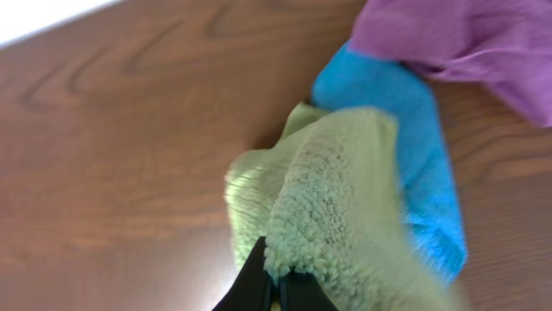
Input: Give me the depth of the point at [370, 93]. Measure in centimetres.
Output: 29.6cm
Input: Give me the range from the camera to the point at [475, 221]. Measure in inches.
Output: 11.6in
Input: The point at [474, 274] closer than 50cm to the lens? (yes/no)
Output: yes
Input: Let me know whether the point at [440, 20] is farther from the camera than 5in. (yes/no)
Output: yes
